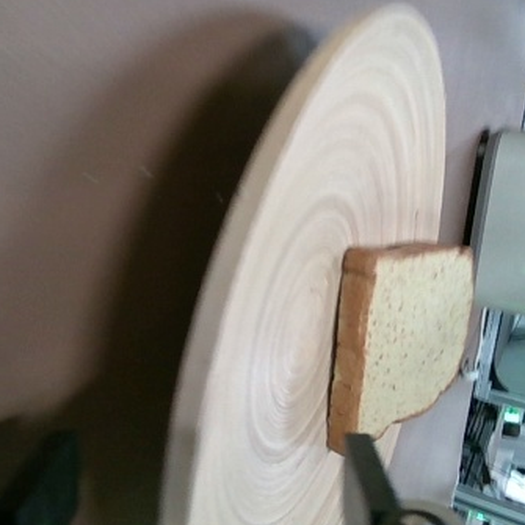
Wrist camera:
Relative to the hand, does the bread fall on the left or right?
Right.
Which vertical way does the arm shift, in its camera's picture, to aim straight at the bread?
Up.
How much more forward travel do the fingers need to be level with the bread?
16.0 cm.
